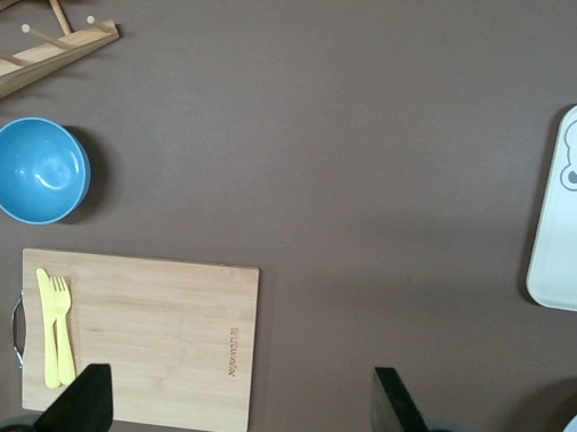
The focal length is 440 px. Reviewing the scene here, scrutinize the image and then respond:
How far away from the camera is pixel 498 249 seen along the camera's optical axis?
59.5 centimetres

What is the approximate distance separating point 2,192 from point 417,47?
56.9 centimetres

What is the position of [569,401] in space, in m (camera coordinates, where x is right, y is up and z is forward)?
(0.385, -0.255, 0.611)

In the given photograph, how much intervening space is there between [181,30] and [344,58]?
0.217 m

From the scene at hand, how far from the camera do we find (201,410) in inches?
24.05

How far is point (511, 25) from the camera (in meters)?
0.572

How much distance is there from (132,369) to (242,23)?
496mm

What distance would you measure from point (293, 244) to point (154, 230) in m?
0.192

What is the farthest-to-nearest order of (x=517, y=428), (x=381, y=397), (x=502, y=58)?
(x=517, y=428)
(x=502, y=58)
(x=381, y=397)

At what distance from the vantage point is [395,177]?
0.590 meters

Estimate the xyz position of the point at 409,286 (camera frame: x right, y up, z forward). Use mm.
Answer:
(164, -96, 602)

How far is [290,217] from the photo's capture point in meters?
0.598

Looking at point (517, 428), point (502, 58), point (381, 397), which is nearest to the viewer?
point (381, 397)

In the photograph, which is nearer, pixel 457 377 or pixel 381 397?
pixel 381 397

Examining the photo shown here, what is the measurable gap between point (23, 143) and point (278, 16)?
373mm

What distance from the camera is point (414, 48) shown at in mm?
576

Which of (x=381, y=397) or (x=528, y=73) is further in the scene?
(x=528, y=73)

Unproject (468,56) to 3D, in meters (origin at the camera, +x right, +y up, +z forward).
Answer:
(0.229, 0.204, 0.576)

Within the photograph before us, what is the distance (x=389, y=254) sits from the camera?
0.599 metres

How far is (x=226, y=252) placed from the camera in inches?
23.73

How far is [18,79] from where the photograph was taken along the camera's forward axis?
0.572m

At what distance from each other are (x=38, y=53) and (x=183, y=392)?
49.0 cm
